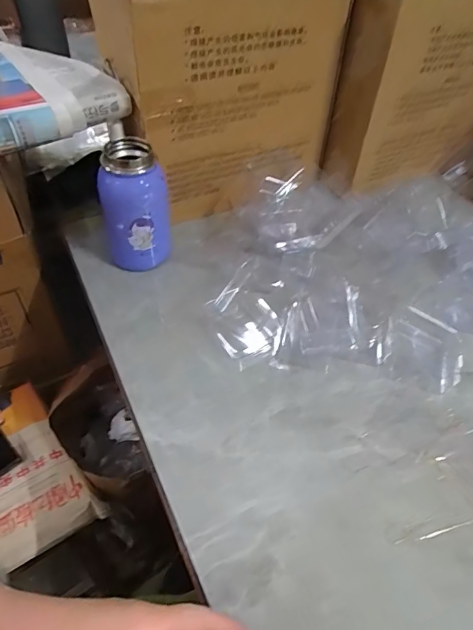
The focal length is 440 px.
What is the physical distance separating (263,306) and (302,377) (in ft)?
0.329

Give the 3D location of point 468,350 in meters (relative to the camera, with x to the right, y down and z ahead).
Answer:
(0.262, 0.040, 0.484)

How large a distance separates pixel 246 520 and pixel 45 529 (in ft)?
1.252

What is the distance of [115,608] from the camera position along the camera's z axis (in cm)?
25.0

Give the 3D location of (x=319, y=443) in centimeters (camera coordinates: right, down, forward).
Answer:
(7.7, 11.8, 40.0)

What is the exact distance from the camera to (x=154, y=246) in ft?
1.712

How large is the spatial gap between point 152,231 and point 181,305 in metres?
0.092

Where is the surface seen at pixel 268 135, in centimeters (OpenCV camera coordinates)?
(4.7, -24.7, 60.3)

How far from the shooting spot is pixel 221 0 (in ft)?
1.482

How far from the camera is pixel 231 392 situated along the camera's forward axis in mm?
431

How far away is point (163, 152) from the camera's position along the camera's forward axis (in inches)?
21.09

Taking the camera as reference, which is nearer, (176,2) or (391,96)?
(176,2)

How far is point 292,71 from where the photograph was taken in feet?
1.809

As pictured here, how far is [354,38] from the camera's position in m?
0.553

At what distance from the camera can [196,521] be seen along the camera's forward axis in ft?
1.161

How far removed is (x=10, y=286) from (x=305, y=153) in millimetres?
476

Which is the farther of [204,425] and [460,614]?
[204,425]

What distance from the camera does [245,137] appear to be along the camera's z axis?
0.587 metres

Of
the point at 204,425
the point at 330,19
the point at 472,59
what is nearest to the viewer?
the point at 204,425

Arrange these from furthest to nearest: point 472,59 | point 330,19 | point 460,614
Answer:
point 472,59, point 330,19, point 460,614

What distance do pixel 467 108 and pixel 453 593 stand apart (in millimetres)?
668

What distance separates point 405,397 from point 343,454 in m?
0.096
